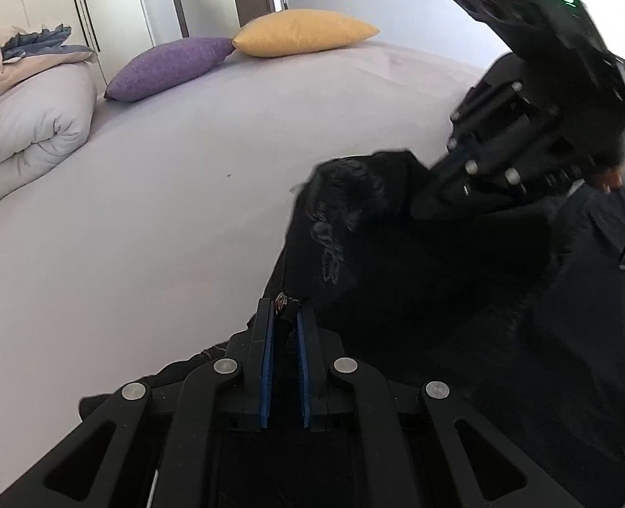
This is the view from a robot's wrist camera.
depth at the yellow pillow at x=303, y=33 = 66cm
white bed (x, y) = x=99, y=232
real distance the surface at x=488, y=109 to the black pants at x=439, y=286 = 12cm
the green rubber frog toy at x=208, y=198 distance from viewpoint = Not in view
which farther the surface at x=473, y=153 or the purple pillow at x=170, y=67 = The purple pillow at x=170, y=67
